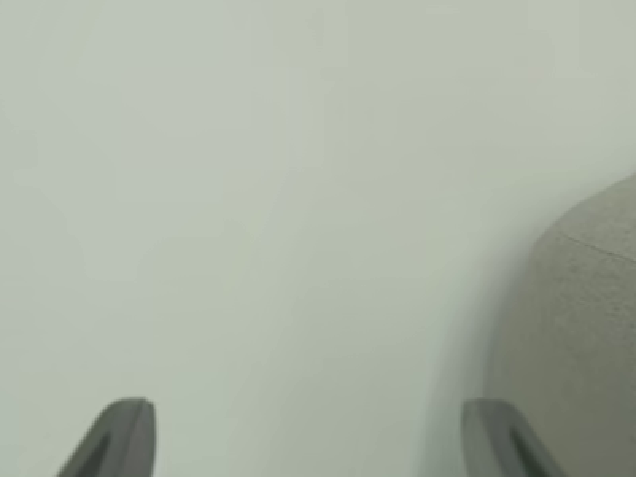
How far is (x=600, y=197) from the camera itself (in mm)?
592

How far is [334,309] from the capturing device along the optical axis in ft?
1.841

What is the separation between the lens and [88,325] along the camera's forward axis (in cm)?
45.9

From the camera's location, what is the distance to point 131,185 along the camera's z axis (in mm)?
451

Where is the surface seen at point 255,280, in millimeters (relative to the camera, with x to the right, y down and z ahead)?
(-42, 29, 517)

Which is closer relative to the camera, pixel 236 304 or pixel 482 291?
pixel 236 304

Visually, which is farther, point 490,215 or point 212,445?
point 490,215

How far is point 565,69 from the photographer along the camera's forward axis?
2.017 ft

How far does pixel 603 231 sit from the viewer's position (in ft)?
1.788

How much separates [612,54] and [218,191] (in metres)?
0.358

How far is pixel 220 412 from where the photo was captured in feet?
1.739

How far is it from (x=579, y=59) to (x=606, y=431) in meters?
0.288

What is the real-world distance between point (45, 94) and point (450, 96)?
0.920 ft

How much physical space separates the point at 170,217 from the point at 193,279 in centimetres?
4.4

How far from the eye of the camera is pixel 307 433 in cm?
58.3

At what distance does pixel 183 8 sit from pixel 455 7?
0.197 m

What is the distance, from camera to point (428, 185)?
57.5cm

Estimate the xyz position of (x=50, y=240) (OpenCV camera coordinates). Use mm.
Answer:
(-149, 2, 434)

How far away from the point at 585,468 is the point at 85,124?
1.347 ft

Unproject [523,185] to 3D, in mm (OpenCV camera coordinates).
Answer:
(165, -42, 631)
